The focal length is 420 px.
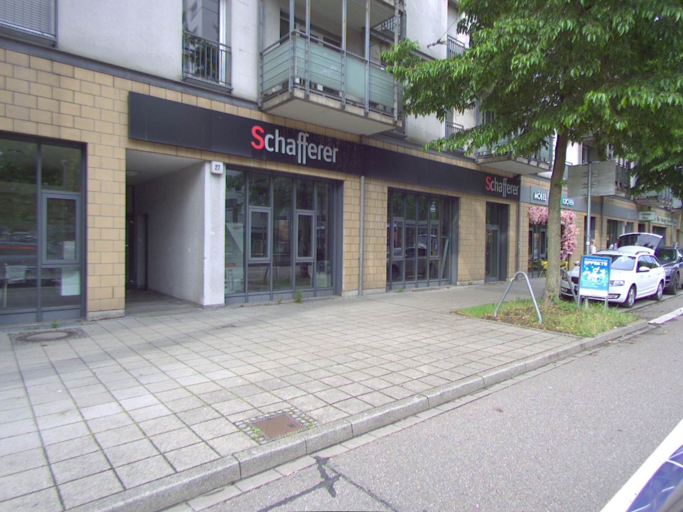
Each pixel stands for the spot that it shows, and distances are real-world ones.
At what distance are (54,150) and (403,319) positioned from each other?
7.26m

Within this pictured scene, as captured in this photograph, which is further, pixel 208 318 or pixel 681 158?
pixel 681 158

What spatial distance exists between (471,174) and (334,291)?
263 inches

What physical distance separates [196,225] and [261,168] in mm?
1949

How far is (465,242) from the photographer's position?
14672 mm

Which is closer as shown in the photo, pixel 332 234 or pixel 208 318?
pixel 208 318

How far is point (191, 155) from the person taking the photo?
8.37 meters

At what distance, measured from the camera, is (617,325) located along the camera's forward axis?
804 cm

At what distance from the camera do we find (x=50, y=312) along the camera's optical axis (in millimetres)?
7282

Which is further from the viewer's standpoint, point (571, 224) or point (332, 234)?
point (571, 224)

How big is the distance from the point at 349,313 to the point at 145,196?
7.04 meters

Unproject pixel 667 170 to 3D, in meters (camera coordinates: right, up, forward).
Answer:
(15.92, 4.05, 20.76)

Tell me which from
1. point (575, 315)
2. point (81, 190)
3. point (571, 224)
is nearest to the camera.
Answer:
point (81, 190)

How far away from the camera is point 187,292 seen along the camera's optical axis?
373 inches

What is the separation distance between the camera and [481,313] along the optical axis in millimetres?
8869

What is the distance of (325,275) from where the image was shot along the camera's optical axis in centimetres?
1361

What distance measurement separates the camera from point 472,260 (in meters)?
15.0

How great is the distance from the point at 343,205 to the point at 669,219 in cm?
3252

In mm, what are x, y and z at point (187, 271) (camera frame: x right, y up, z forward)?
(-3432, -331, 9444)

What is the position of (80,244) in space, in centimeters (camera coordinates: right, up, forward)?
(-465, 20, 754)

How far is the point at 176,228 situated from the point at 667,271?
48.1 ft

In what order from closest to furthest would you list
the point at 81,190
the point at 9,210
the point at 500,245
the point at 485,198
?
the point at 81,190 < the point at 9,210 < the point at 485,198 < the point at 500,245

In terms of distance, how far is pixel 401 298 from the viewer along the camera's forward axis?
10794 millimetres
